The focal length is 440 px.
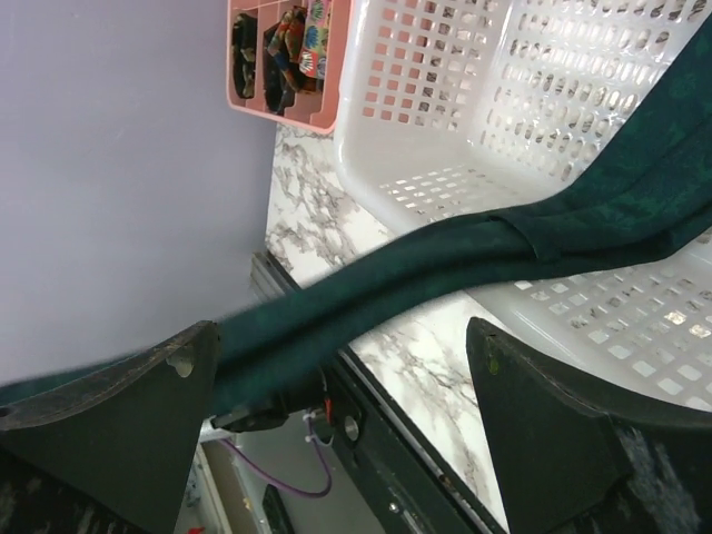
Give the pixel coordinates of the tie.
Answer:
(445, 258)

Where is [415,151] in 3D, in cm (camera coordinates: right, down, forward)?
(4.3, -8.8, 32.8)

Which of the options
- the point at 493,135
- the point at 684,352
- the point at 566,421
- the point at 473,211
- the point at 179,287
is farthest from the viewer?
the point at 179,287

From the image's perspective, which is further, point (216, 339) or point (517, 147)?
point (517, 147)

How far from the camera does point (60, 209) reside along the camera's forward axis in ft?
1.940

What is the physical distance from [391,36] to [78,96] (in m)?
0.456

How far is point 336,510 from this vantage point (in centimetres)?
61.2

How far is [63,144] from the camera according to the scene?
55.8 cm

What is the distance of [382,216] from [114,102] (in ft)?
1.564

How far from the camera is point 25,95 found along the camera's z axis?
0.516 metres

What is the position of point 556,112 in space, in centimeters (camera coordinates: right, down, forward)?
(12.9, -10.2, 28.2)

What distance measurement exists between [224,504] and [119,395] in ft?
7.859

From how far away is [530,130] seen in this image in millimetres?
302

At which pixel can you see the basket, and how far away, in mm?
(445, 99), 327 mm

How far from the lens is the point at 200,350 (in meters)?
0.129

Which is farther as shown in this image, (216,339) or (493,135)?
(493,135)

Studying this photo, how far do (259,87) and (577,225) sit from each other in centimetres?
42.8

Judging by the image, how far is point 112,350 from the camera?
731mm

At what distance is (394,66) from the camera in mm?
300
